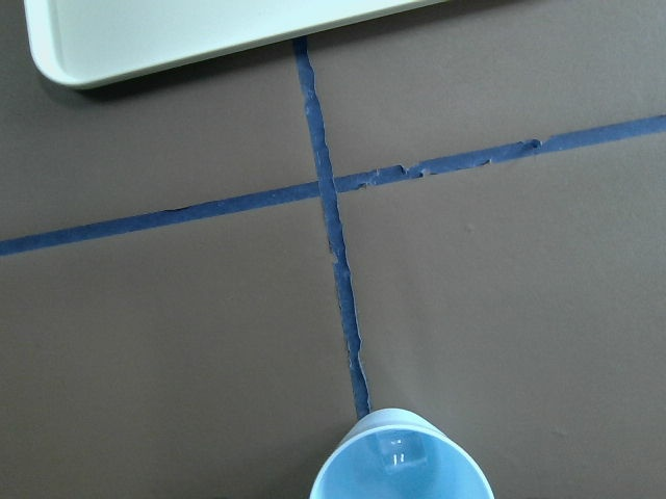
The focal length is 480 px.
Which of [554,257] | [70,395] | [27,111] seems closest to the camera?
[554,257]

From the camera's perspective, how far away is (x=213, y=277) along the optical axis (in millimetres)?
308

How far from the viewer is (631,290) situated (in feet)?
0.924

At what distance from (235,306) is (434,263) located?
12.7cm

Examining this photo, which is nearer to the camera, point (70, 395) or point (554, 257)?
point (554, 257)

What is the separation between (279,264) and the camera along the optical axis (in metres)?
0.305

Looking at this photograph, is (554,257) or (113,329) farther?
(113,329)

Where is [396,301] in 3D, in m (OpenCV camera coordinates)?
(0.038, 0.033, 0.295)

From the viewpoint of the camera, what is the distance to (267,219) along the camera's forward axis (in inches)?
12.14

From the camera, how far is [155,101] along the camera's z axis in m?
0.325

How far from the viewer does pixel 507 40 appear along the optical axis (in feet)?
1.000

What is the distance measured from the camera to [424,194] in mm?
300

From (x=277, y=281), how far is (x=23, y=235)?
7.00 inches

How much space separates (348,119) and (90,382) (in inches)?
9.34

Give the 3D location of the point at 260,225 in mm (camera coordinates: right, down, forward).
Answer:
(-47, -15, 308)

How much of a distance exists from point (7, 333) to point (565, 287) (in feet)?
1.171

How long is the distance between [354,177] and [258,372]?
0.448 ft

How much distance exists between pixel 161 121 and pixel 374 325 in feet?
0.640

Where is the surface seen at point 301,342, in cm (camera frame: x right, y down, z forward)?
(-2.0, 5.9, 29.8)

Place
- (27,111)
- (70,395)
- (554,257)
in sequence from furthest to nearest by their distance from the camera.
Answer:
(27,111), (70,395), (554,257)

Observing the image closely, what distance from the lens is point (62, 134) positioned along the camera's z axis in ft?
1.080

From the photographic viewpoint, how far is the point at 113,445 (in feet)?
0.995

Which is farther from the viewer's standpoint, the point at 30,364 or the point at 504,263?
the point at 30,364
